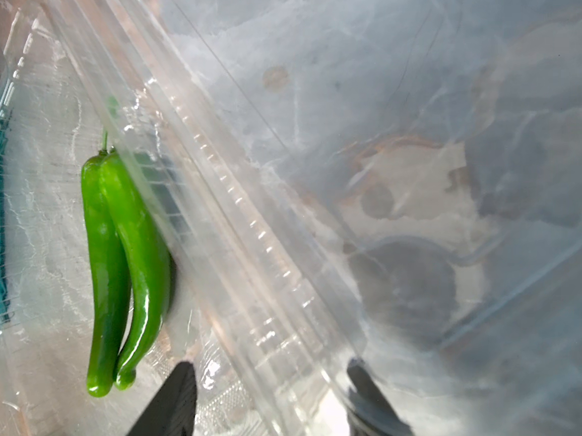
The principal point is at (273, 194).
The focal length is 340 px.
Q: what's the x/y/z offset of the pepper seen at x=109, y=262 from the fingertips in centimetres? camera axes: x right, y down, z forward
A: [-7.6, -1.7, 6.6]
